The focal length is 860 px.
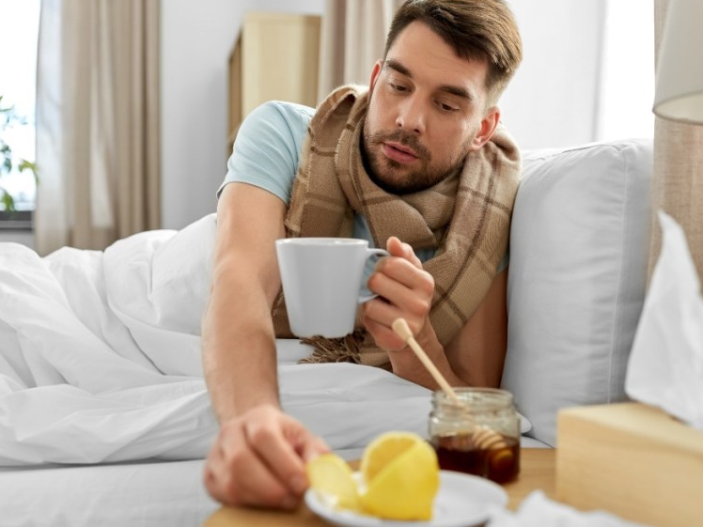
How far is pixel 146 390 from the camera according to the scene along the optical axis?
1279mm

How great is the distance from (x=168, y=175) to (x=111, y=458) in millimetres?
3317

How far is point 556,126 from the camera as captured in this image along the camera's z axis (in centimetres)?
315

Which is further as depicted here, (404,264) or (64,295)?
(64,295)

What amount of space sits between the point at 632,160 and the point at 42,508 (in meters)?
0.86

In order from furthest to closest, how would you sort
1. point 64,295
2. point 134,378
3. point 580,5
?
1. point 580,5
2. point 64,295
3. point 134,378

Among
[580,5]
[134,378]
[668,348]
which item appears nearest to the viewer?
[668,348]

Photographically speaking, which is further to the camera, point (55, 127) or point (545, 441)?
point (55, 127)

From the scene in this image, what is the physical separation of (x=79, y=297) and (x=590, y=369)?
3.39ft

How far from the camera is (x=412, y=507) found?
65 cm

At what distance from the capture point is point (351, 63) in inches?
126

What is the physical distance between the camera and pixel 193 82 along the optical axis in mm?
4259

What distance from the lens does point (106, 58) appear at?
13.5 ft

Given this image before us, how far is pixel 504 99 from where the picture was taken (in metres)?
3.14

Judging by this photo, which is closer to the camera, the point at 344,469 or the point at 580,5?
the point at 344,469

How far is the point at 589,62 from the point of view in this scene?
123 inches

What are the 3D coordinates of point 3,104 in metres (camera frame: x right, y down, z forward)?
(-1.66, -0.76, 4.22)

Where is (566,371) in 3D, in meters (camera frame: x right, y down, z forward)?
(0.30, 0.15, 1.17)

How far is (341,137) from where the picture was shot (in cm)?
148

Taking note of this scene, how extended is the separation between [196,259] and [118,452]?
0.64 metres

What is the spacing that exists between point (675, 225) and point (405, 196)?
2.85 ft

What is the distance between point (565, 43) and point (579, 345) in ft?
7.28

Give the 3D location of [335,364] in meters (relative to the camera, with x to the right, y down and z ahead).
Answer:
(-0.02, 0.15, 1.29)
